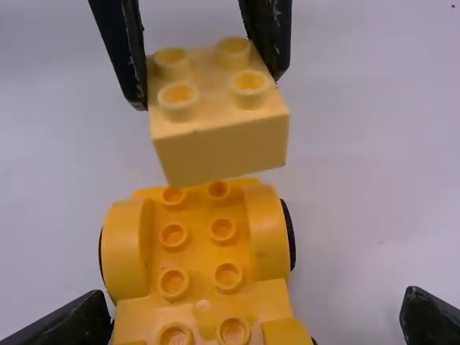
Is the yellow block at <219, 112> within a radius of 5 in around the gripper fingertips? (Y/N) Y
